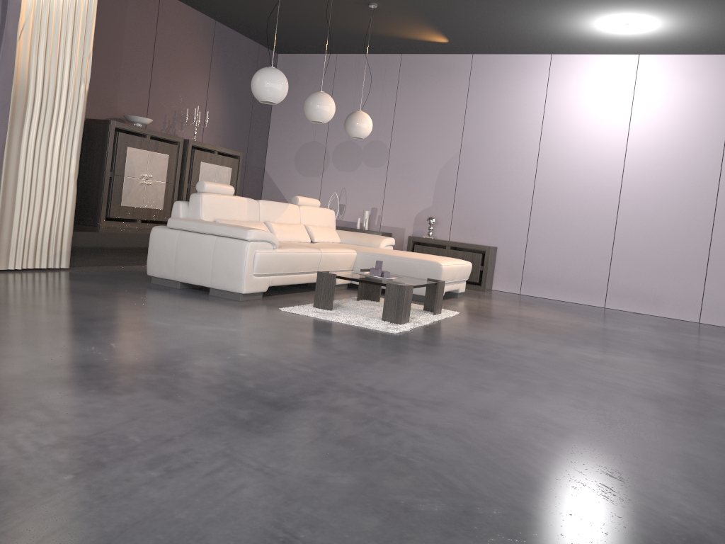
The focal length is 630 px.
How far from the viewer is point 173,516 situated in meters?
1.39

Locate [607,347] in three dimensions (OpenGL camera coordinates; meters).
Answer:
(1.77, -0.77, -4.51)

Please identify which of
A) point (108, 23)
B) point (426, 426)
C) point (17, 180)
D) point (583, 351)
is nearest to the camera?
point (426, 426)

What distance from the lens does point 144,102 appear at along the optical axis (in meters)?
7.14

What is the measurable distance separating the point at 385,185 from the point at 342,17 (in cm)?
234

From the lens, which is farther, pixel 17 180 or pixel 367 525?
pixel 17 180

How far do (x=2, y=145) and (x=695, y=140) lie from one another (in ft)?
22.4

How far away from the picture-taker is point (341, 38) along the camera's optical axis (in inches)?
322

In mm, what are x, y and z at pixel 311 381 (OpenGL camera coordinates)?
(-216, -590, -2637)

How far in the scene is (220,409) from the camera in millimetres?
2145

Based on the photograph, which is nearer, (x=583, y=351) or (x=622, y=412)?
(x=622, y=412)

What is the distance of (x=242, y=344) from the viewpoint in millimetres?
3170

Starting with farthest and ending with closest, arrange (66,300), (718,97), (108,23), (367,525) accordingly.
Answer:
1. (718,97)
2. (108,23)
3. (66,300)
4. (367,525)

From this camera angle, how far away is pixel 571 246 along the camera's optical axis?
25.0 ft

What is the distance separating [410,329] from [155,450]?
2.63 meters

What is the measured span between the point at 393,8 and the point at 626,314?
426cm

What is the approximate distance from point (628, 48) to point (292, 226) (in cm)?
438

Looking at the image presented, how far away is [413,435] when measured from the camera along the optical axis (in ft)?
6.96

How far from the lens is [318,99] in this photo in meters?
5.82

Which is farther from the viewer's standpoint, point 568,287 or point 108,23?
point 568,287

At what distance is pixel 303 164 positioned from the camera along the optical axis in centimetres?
919

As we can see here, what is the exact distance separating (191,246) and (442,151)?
447 centimetres

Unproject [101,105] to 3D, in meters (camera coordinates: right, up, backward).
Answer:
(-2.75, 1.43, -6.61)
